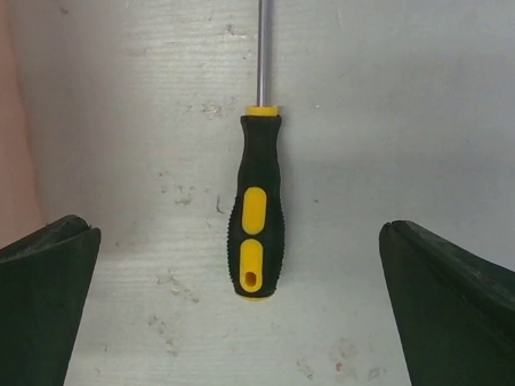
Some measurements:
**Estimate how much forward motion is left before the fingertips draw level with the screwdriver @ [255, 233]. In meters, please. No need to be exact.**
Approx. 0.05 m.

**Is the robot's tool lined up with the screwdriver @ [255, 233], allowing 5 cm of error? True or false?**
false

